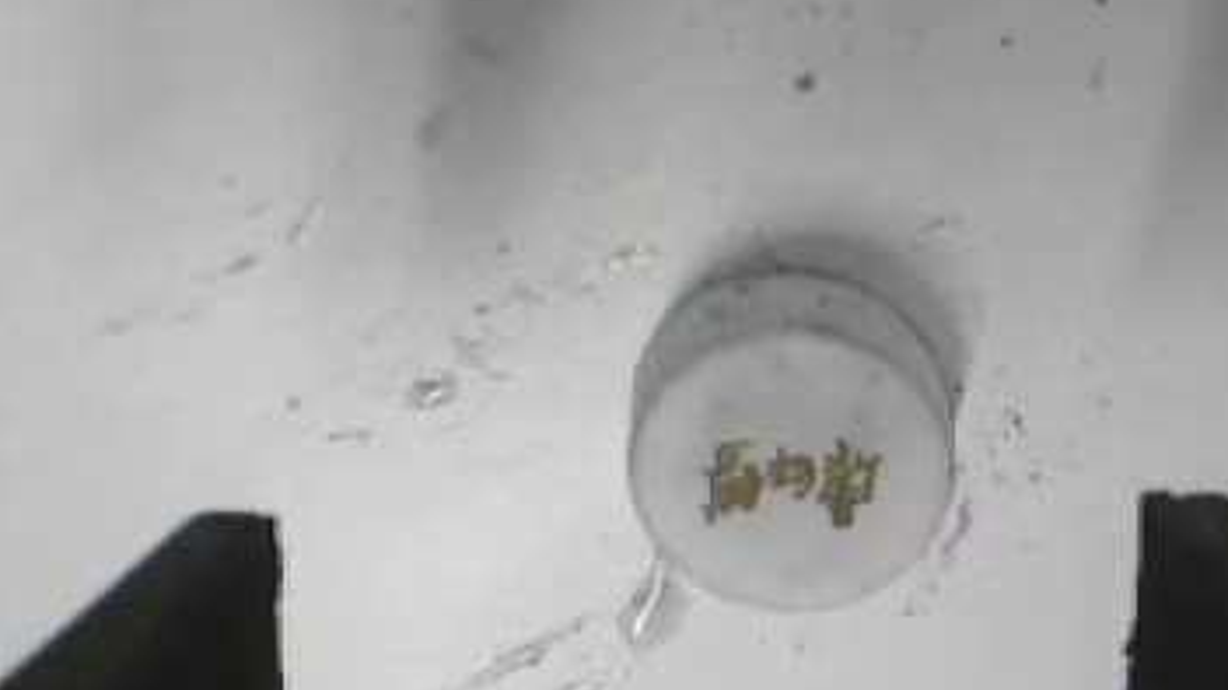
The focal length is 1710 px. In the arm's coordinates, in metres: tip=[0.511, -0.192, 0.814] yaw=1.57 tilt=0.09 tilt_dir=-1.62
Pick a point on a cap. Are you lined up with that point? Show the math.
Cap: pixel (792, 436)
Where the gripper would land: (735, 438)
Error right in the picture ≈ 0.005 m
Error up in the picture ≈ 0.000 m
Picture right, in the arm's axes = (cos(yaw), sin(yaw)) = (cos(1.57), sin(1.57)) = (0.001, 1.000)
Picture up, in the arm's axes = (-sin(yaw), cos(yaw)) = (-1.000, 0.001)
Move = error right × picture right + error up × picture up = 0.005 × (0.001, 1.000) + 0.000 × (-1.000, 0.001) = (0.000, 0.005) m
New position = tip + move = (0.511, -0.192) + (0.000, 0.005) = (0.511, -0.187) m
Distance to move = √(0.000² + 0.005²) = 0.005 m
Lined up (within 0.02 m)? 0.005 < 0.02, so yes
